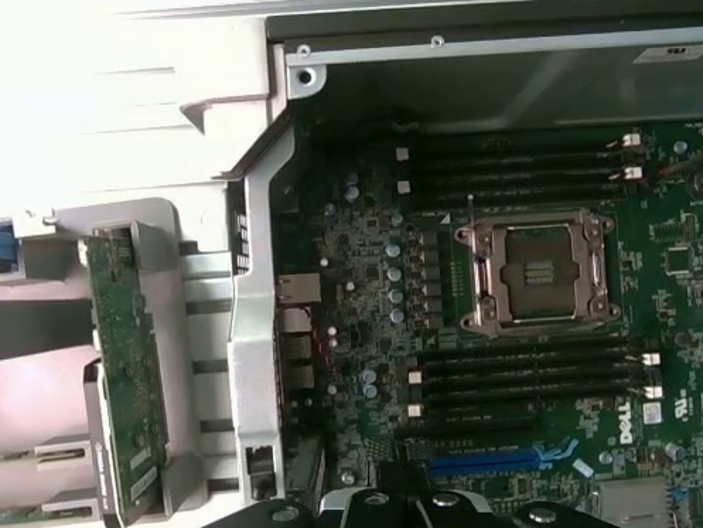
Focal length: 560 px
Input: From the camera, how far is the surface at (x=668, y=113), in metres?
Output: ~0.351 m
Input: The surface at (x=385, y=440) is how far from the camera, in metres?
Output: ~0.354 m
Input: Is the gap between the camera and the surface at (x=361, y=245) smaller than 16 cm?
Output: No
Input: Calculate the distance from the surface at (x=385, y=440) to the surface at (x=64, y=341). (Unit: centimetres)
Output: ~20.7 cm
